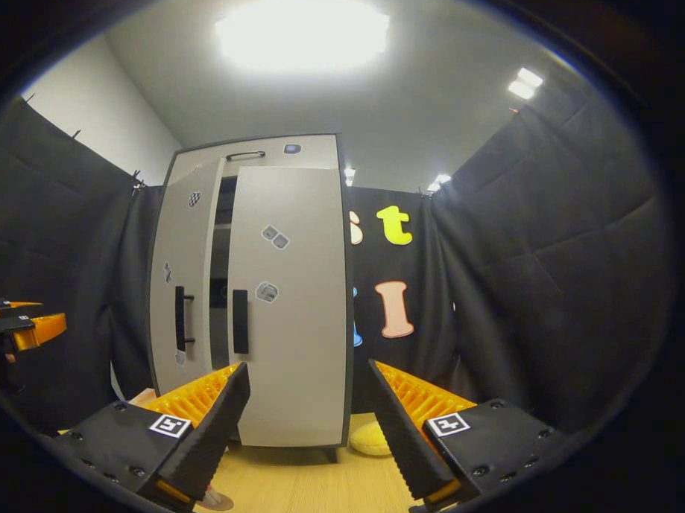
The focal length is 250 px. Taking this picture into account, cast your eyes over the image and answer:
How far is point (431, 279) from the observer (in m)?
1.129

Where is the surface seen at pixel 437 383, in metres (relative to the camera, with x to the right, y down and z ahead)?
(0.497, 0.692, 0.949)

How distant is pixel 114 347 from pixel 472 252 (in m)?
1.803

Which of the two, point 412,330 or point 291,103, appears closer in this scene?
point 412,330

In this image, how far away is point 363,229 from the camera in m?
1.186

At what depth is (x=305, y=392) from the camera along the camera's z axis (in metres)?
0.406

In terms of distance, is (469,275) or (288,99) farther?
(288,99)

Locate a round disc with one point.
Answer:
(217,500)

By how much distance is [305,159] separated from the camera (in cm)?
56.9

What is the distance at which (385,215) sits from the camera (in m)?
1.254

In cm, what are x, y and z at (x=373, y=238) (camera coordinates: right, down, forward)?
(15.3, -10.1, 117.5)

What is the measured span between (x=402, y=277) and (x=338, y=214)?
2.332ft

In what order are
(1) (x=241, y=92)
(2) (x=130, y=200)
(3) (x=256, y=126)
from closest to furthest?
(2) (x=130, y=200), (1) (x=241, y=92), (3) (x=256, y=126)

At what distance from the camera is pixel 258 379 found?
0.384 m

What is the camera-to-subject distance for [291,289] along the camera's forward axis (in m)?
0.437

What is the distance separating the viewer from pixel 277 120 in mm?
1743

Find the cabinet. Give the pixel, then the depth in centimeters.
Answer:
(250,289), 40.8 centimeters

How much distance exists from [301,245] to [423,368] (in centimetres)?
93.4

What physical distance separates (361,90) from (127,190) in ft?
5.692
